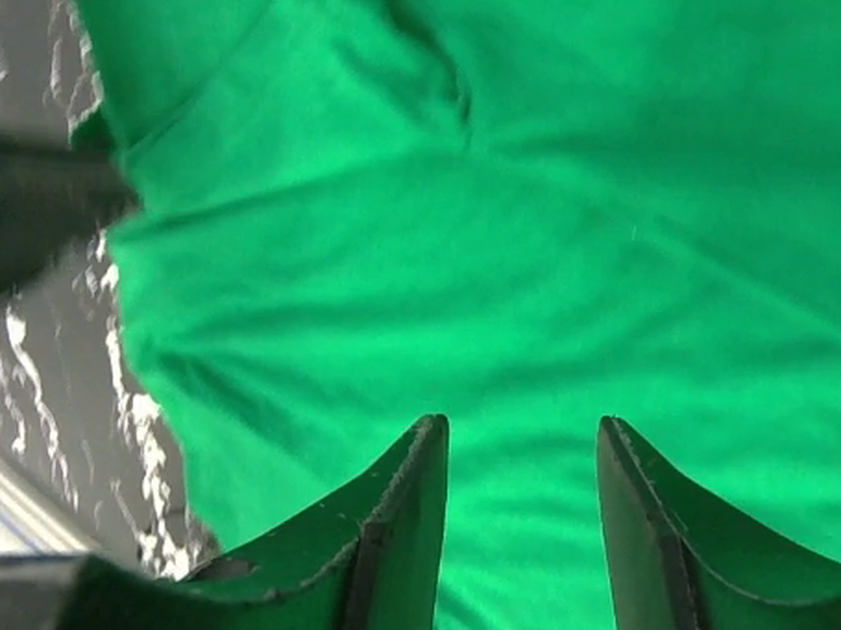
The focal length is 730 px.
the green cloth seen at (729, 167) from gripper fingertips - 0.08 meters
